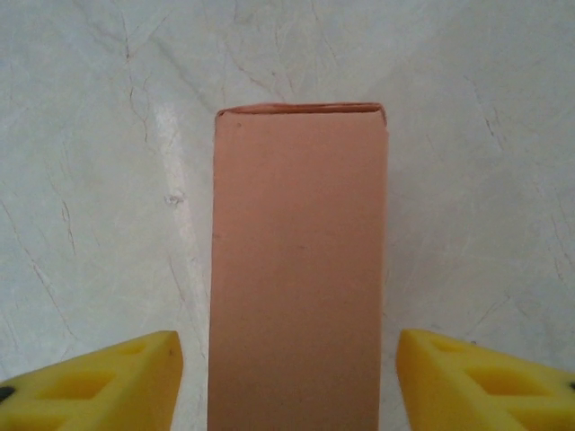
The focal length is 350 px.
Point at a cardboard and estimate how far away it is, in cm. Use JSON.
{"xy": [300, 170], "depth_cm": 8.0}
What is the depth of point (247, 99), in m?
0.19
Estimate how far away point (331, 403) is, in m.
0.08
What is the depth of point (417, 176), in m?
0.17
